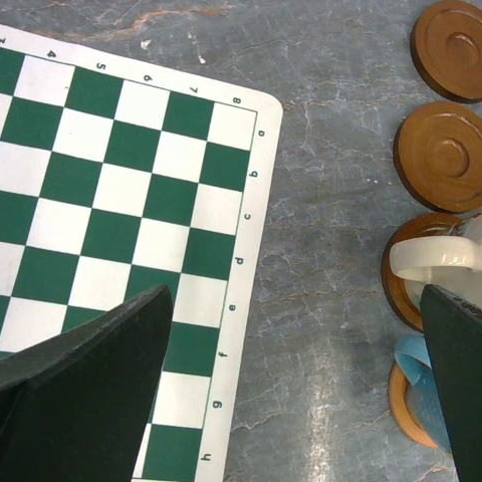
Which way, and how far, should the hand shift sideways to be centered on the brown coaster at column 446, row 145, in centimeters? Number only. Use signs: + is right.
14.1
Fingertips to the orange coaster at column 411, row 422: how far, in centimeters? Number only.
25.9
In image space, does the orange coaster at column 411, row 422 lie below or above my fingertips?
below
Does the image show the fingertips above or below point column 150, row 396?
above
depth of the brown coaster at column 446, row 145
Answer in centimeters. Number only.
41.2
